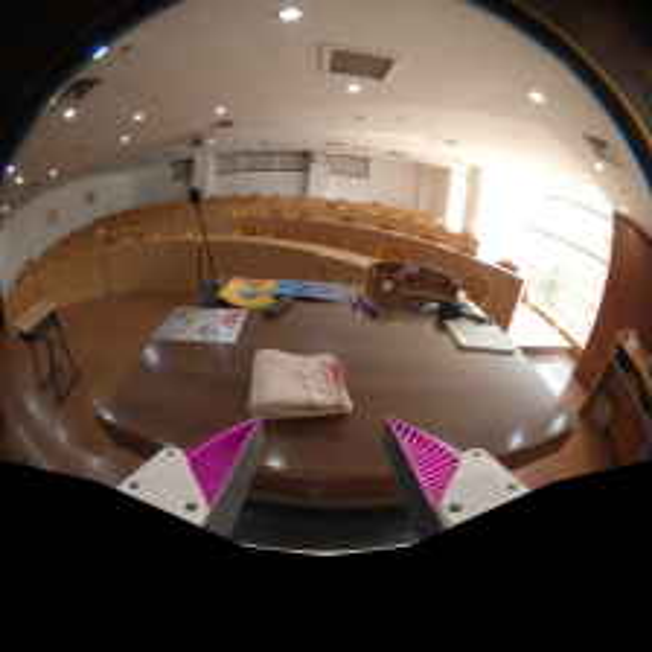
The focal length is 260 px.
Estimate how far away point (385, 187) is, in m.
6.664
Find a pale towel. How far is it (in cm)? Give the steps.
Position in the image: (283, 385)
Edges: (251, 384), (342, 384)
Size in the image = 342 - 251 = 91 px
Actual size ~ 18.1 cm
Distance from the camera = focal length * actual size / size in the image = 260 * 18.1 / 91 = 51.7 cm
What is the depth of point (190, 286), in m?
3.030
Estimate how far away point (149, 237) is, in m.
3.644
